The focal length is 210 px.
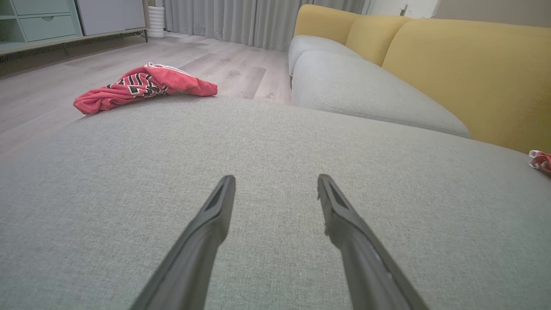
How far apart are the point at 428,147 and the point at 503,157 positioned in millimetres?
204

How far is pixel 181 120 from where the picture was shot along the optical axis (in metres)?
0.333

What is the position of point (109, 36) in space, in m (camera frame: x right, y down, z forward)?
(-1.886, -1.452, 2.267)

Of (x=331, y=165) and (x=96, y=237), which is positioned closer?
(x=96, y=237)

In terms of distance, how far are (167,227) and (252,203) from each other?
8.1 centimetres

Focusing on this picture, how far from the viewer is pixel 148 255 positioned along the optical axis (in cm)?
16.8

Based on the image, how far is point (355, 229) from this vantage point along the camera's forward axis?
2.83 inches

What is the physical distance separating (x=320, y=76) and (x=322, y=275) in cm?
83.4

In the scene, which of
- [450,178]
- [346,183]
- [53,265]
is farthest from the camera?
[450,178]

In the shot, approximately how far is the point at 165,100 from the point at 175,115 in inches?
3.25

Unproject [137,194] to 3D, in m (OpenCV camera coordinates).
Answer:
(-0.139, 0.030, 0.208)

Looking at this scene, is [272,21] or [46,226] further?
[272,21]

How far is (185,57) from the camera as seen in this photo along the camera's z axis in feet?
6.992

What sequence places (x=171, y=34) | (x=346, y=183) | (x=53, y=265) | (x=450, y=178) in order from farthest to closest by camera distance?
(x=171, y=34)
(x=450, y=178)
(x=346, y=183)
(x=53, y=265)

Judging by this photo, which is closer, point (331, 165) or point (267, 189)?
point (267, 189)

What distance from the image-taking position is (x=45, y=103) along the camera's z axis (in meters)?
1.009

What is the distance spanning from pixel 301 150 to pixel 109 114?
1.044ft

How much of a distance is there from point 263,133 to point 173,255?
0.274 m

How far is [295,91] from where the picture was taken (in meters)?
1.109

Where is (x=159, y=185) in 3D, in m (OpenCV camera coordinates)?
(-0.123, 0.022, 0.219)

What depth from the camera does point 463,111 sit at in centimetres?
76.0

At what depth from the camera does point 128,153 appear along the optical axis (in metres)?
0.254

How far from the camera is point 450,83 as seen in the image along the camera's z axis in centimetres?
84.5
